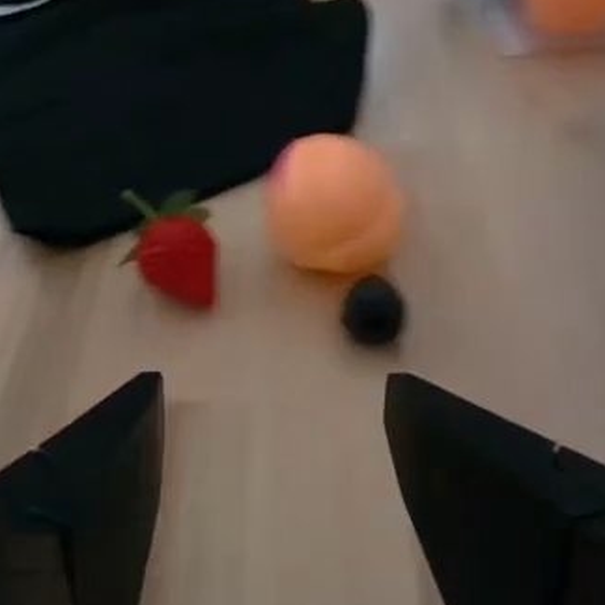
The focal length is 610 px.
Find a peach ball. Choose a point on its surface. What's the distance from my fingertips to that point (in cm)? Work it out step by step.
Where the fingertips would meet: pixel (280, 408), depth ≈ 11.0 cm
Peach ball: pixel (335, 200), depth ≈ 20.8 cm
Ahead = object depth - fingertip depth = 20.8 - 11.0 = 9.8 cm
Right of the fingertips ≈ 2.8 cm
Down from the fingertips ≈ -5.4 cm
Straight-line distance = √(ahead² + right² + down²) = √(9.8² + 2.8² + (-5.4)²) = 11.5 cm
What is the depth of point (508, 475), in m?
0.069
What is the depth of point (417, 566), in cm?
16.6
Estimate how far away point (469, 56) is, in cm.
32.9
